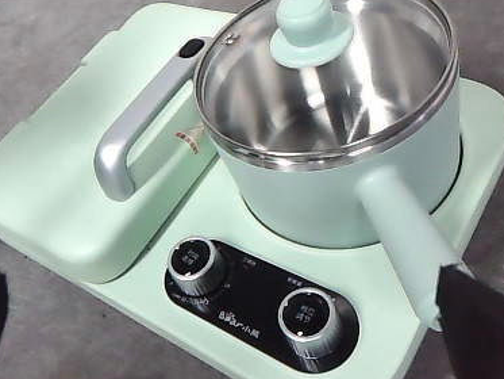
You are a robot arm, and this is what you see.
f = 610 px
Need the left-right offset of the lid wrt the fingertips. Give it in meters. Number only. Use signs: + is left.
-0.064

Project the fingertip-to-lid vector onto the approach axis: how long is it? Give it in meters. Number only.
0.234

